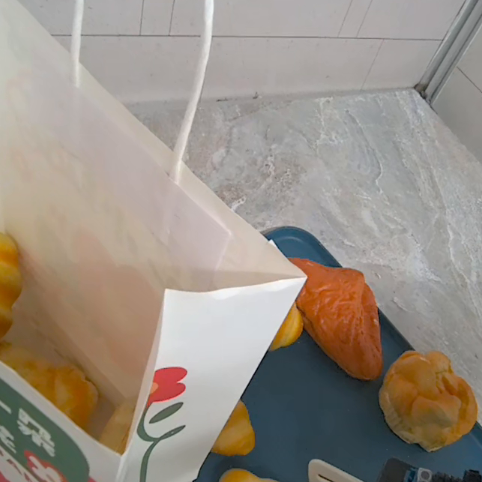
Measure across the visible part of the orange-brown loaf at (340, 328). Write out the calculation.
Actual span ≈ 10.0 cm
Edges: (331, 267), (348, 374)
Span in the image = √((348 − 331)² + (374 − 267)²) = 108 px
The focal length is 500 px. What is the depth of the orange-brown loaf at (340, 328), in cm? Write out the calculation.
Distance = focal length × actual span / span in the image = 500 × 10.0 / 108 = 46.3 cm
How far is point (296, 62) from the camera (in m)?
0.745
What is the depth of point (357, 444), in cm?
45.6
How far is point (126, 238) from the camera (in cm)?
26.3
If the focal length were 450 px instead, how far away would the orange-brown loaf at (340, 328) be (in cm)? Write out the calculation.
Distance = focal length × actual span / span in the image = 450 × 10.0 / 108 = 41.7 cm
